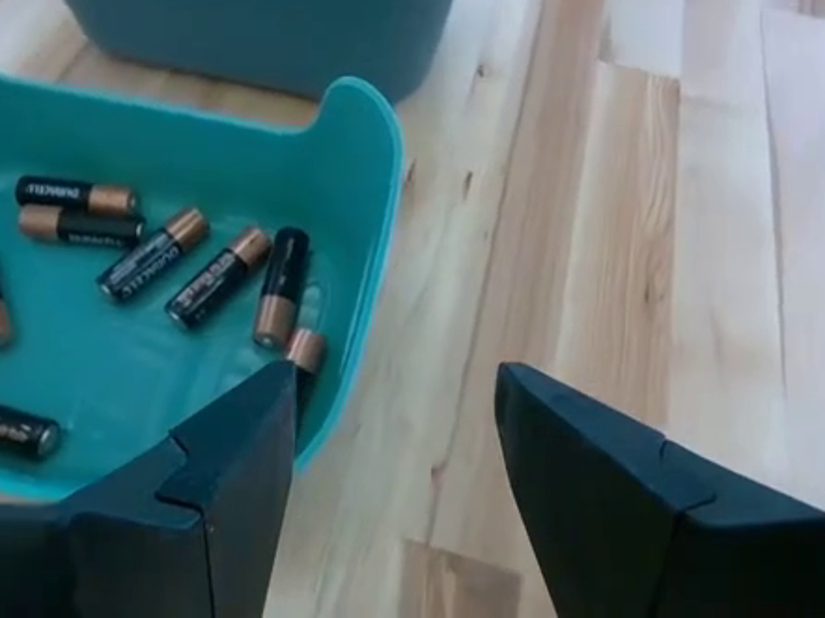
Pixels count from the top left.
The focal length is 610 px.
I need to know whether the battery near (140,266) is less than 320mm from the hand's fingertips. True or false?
True
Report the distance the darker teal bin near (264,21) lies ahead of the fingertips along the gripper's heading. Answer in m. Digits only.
0.184
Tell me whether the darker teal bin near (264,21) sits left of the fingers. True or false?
True
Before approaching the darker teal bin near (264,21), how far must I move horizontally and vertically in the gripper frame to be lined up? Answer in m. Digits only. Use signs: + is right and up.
-0.046, 0.075
